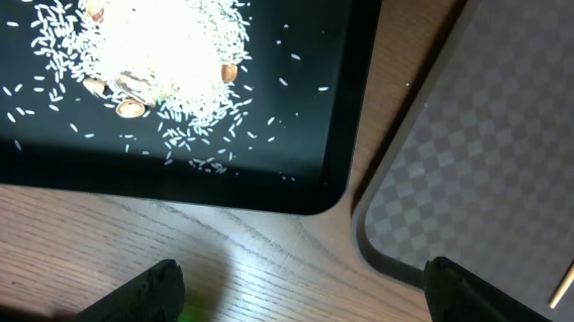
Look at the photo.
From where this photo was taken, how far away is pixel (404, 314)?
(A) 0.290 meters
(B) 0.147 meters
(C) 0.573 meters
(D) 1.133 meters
A

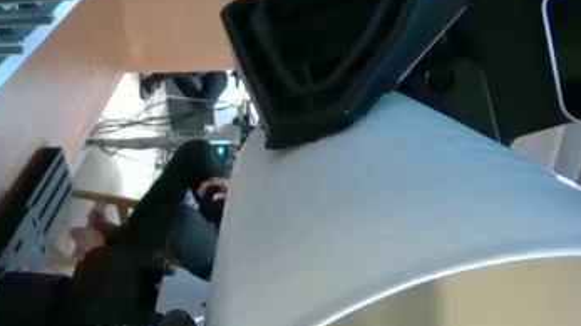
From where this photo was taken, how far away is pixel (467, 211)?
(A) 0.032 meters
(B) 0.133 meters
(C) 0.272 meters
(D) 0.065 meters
D

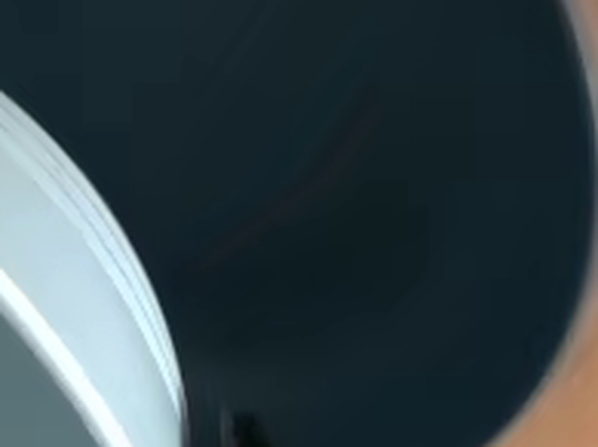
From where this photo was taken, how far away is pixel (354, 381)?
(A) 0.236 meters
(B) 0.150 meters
A

